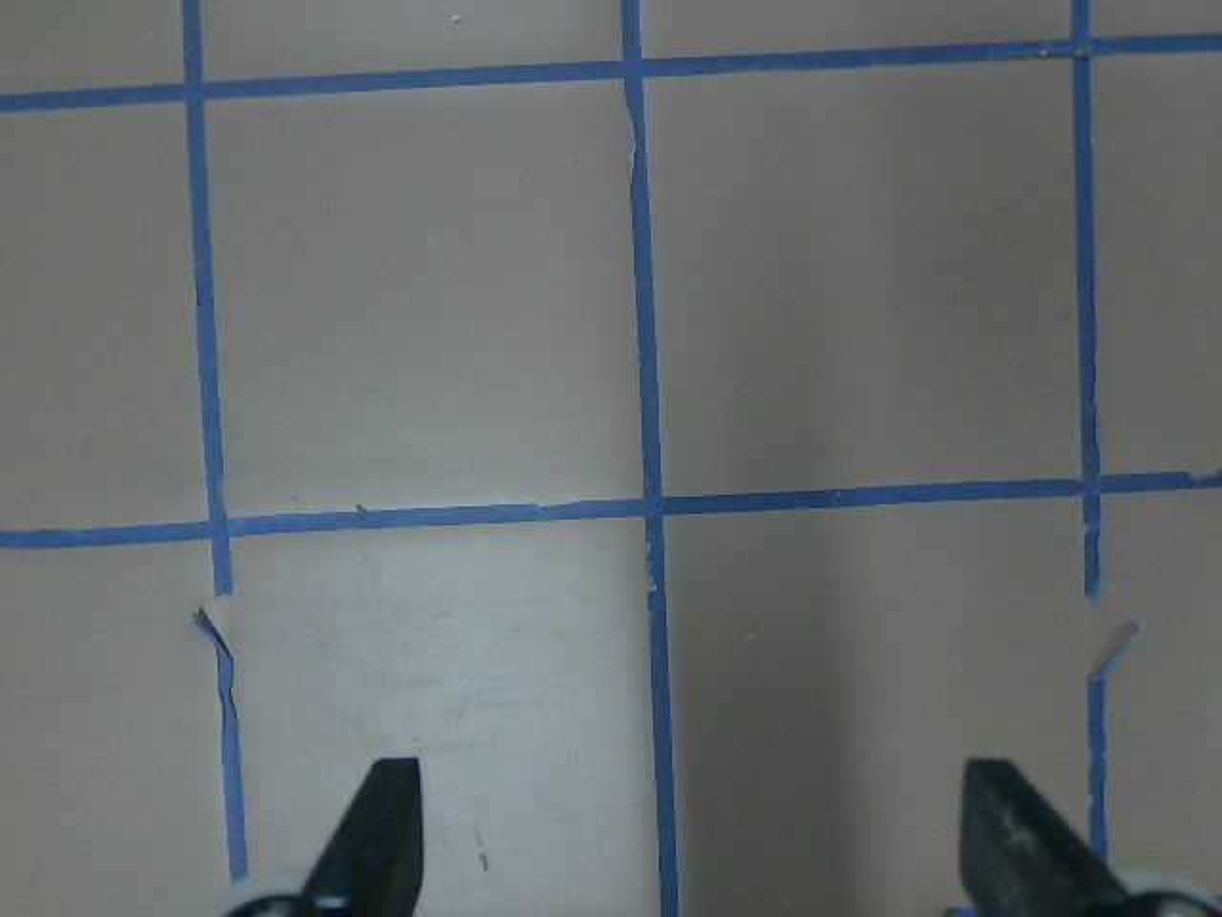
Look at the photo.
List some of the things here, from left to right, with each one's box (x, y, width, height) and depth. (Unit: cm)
blue tape: [0, 522, 210, 28], 49.0 cm
blue tape: [0, 84, 185, 29], 48.1 cm
blue tape: [195, 608, 53, 275], 49.5 cm
blue tape: [1086, 625, 52, 237], 49.1 cm
blue tape: [1090, 32, 132, 23], 47.7 cm
blue tape: [1102, 472, 120, 21], 48.7 cm

